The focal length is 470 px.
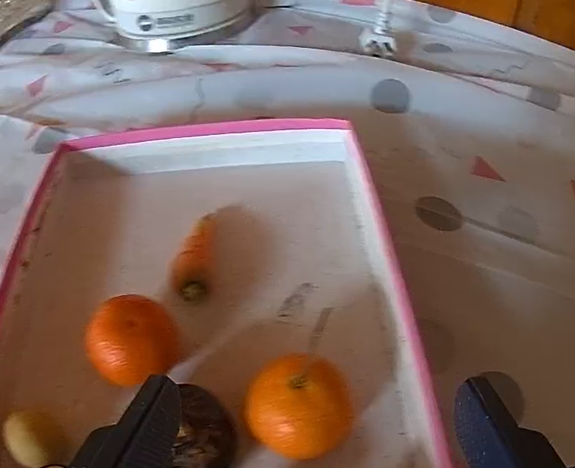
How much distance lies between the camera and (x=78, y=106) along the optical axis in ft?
1.18

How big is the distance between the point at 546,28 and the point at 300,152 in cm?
34.5

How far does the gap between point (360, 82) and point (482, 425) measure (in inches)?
11.84

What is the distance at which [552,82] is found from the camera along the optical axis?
0.39 m

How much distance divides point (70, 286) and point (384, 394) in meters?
0.17

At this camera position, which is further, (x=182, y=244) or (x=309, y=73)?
(x=309, y=73)

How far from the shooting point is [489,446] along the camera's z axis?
0.280 ft

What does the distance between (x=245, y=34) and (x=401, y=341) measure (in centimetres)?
36.5

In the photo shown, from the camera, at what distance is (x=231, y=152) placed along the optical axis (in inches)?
11.49

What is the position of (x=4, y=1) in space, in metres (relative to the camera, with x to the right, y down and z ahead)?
(-0.358, -0.293, 0.464)

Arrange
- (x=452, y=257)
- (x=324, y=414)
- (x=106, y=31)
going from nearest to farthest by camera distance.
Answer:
(x=324, y=414)
(x=452, y=257)
(x=106, y=31)

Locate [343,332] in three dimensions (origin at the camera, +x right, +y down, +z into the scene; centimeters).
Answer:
(2.6, 4.6, 21.6)

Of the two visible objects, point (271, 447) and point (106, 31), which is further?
point (106, 31)

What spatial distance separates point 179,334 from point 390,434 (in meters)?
0.11

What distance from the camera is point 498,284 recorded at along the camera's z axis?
240 millimetres

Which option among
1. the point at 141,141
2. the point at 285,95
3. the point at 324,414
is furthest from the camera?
the point at 285,95

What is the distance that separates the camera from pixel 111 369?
0.578ft

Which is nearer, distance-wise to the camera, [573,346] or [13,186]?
[573,346]

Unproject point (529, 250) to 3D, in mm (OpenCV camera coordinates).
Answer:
(145, 9, 259)

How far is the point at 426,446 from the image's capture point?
160mm

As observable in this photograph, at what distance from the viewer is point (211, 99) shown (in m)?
0.35

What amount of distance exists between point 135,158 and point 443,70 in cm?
28.3

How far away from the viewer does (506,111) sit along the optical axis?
341mm
